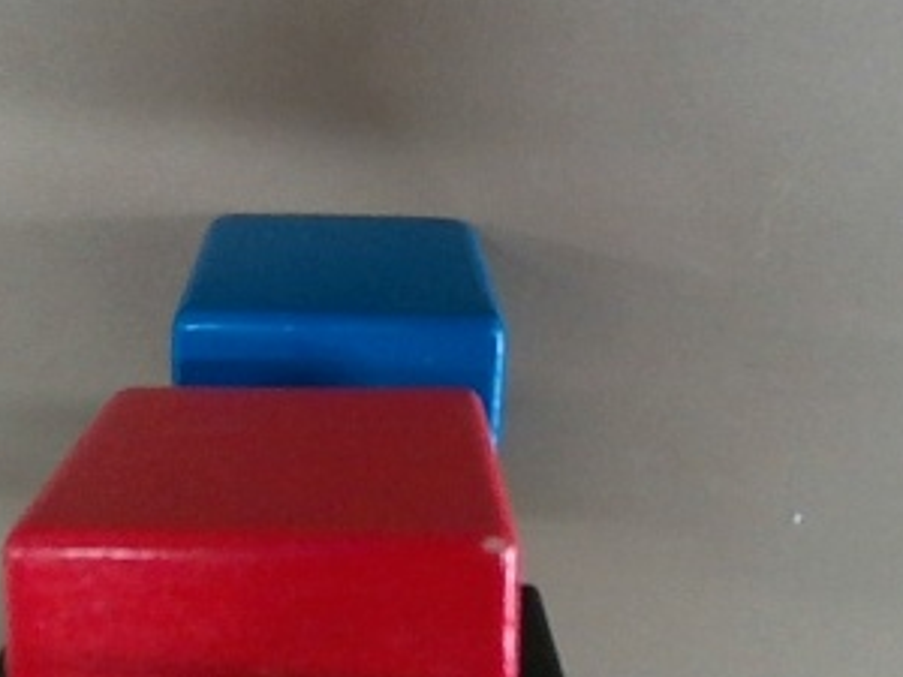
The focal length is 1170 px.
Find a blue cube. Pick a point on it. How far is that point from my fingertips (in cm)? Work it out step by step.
Where the fingertips would meet: pixel (298, 645), depth ≈ 16.4 cm
Blue cube: pixel (335, 326), depth ≈ 17.4 cm
Forward = object depth − fingertip depth = 17.4 − 16.4 = 1.0 cm
Right of the fingertips ≈ 0.5 cm
Down from the fingertips ≈ -4.4 cm
Distance = √(forward² + right² + down²) = √(1.0² + 0.5² + (-4.4)²) = 4.5 cm
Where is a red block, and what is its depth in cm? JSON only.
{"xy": [263, 651], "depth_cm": 11.9}
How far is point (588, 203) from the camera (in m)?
0.216
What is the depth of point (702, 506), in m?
0.236
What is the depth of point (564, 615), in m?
0.243
